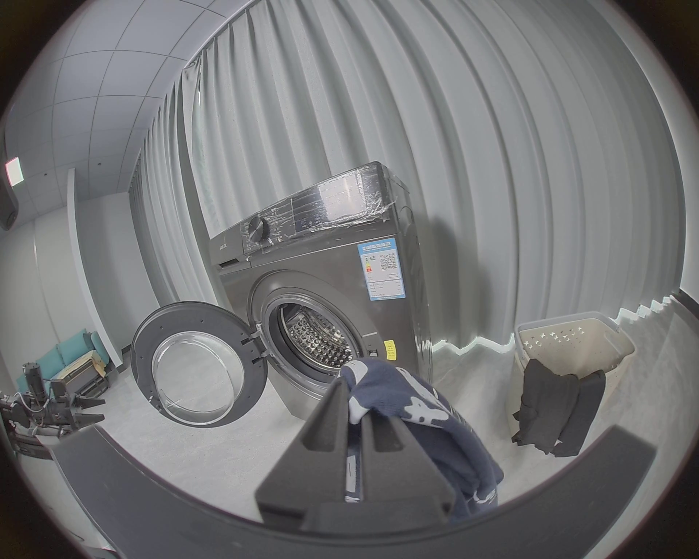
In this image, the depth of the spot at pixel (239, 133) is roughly 90.5 cm.
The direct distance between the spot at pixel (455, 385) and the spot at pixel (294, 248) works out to 86.9 cm.
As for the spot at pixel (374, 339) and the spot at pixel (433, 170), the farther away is the spot at pixel (433, 170).
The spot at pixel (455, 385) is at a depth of 71.9 cm.
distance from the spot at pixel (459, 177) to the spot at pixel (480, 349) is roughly 86.7 cm
